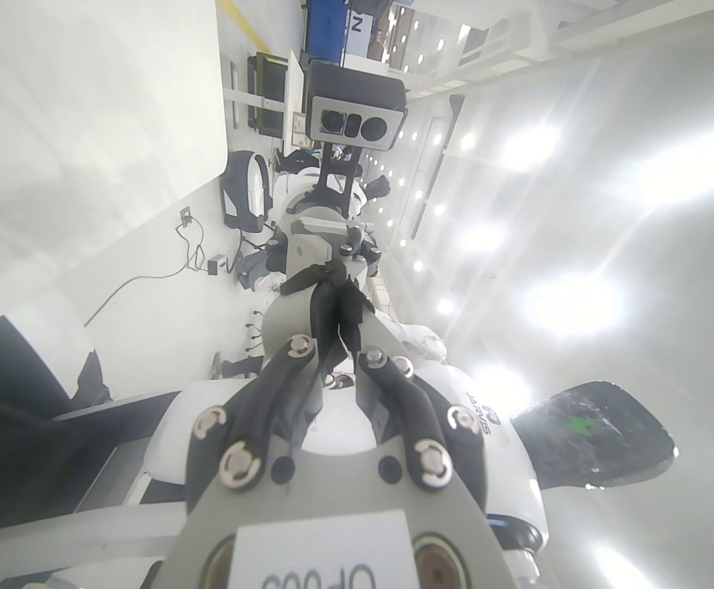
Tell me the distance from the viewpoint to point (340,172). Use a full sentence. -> In this image, the depth of point (340,172) is roughly 23.6 centimetres.
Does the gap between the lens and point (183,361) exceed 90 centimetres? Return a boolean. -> true
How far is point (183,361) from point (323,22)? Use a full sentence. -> The 3D distance between point (183,361) and point (323,22) comes to 574.5 centimetres.
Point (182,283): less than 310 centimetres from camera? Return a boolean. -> true
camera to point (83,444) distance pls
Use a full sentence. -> From the viewpoint of this photo, point (83,444) is 52.0 centimetres away.
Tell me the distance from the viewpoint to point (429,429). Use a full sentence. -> Along the camera's viewing axis, point (429,429) is 6.6 centimetres out.
